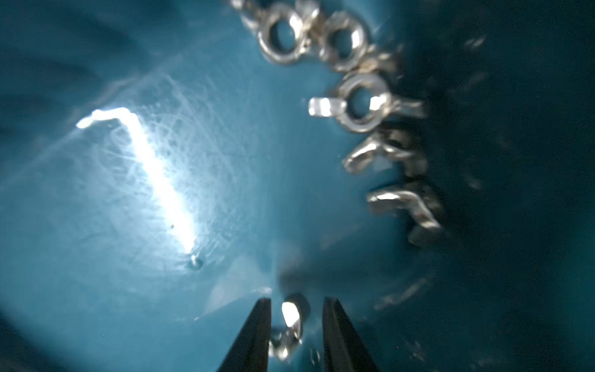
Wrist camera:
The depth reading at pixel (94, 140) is 77 millimeters.
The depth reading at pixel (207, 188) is 88 millimeters.
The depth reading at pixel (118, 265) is 96 millimeters.
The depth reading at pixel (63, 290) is 98 millimeters.
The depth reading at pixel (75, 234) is 89 millimeters.
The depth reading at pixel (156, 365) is 122 millimeters.
